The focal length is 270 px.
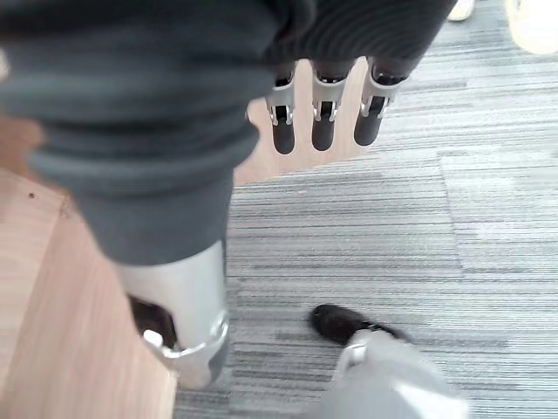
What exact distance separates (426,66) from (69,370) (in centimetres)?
94.4

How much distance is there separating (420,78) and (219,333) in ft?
2.618

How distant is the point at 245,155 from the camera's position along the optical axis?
0.061 metres

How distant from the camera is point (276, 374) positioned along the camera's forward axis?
0.503 metres

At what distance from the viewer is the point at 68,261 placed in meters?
0.460

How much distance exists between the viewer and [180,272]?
6.3 cm

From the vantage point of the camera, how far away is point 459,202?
0.559 meters

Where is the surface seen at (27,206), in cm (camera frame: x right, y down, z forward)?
(-38.1, -2.7, 44.3)

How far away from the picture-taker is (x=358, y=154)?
58.3 centimetres

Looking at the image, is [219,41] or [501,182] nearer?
[219,41]

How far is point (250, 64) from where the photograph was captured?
5.2 cm

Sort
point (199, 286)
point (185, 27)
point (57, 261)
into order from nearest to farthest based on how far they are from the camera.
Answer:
point (185, 27)
point (199, 286)
point (57, 261)

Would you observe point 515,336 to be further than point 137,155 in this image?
Yes

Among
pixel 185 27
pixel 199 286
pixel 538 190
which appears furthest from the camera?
pixel 538 190

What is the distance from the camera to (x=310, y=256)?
0.565 m

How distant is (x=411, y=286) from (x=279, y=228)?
0.911 feet

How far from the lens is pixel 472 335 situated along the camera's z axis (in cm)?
48.4

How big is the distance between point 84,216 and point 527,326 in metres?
0.670

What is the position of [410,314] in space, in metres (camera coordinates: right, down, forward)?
(0.263, 0.167, 0.506)

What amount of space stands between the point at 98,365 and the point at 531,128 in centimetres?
93.0

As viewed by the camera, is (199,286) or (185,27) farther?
(199,286)

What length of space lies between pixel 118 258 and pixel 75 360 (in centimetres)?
47.8

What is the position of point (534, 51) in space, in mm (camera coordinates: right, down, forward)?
(602, -385, 604)
